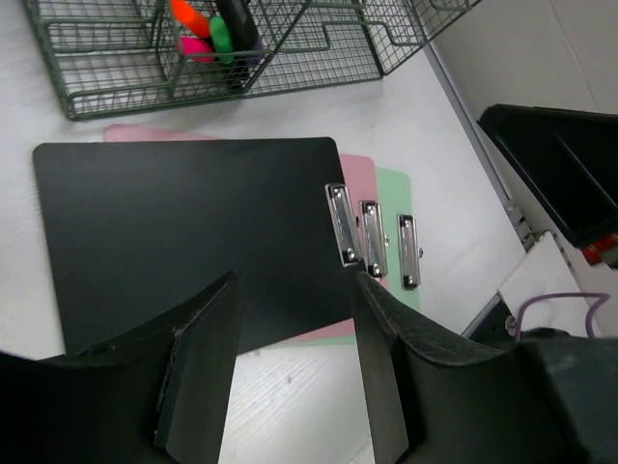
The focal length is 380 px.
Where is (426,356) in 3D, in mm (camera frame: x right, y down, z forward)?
(18, 19, 61)

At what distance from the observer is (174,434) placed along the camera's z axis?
76 mm

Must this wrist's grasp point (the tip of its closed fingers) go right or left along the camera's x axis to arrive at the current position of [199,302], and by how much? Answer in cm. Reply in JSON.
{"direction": "left", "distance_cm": 2.6}

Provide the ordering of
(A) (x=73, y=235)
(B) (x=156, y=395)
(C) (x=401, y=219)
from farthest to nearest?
(C) (x=401, y=219)
(A) (x=73, y=235)
(B) (x=156, y=395)

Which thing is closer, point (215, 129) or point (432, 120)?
point (215, 129)

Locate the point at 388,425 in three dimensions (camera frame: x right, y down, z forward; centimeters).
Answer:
(1.7, 4.1, 8.3)

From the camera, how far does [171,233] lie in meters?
0.35

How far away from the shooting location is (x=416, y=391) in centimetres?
6.1

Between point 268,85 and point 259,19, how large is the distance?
0.09 metres

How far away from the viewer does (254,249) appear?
1.274 ft

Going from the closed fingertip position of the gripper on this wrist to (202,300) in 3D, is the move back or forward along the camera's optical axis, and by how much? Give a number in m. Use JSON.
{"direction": "back", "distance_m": 0.040}

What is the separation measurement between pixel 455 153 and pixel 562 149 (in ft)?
1.36

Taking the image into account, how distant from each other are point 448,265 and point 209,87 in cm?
38.1

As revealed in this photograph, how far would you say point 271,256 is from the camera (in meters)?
0.40

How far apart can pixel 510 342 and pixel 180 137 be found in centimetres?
52.1

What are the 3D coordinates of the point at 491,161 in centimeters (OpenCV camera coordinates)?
(30.3, -12.7, 63.3)

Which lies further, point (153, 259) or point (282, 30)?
point (282, 30)

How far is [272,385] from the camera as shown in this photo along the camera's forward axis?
37.4 centimetres

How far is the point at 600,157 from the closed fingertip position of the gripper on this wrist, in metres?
0.16

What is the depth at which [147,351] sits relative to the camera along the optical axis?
72mm

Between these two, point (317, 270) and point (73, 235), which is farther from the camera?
point (317, 270)

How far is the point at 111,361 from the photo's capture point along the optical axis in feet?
0.20

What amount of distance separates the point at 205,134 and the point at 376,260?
0.793 feet

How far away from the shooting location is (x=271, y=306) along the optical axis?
1.269 feet

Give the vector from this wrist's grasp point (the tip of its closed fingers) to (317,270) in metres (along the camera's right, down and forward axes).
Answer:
(0.012, 0.020, 0.271)

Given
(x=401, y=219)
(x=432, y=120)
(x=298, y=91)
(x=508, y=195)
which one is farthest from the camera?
(x=508, y=195)

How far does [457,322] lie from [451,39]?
45.3 cm
